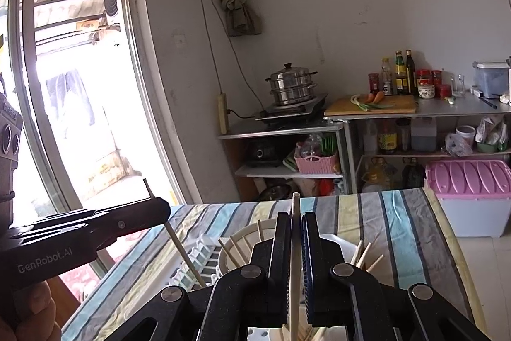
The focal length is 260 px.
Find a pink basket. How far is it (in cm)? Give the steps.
Pixel: (309, 165)
Endpoints: (297, 166), (338, 163)
Span in pixels = √((338 − 297)² + (166 − 163)²) = 41 px
Physical span ≈ 22.2 cm
Distance = focal length × physical span / span in pixels = 260 × 22.2 / 41 = 140.8 cm
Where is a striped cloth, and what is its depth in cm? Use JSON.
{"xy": [406, 227], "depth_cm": 44.5}
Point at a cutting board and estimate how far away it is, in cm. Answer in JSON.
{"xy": [403, 103], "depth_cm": 114.4}
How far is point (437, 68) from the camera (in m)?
1.25
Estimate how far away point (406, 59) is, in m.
1.31
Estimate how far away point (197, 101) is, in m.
1.30
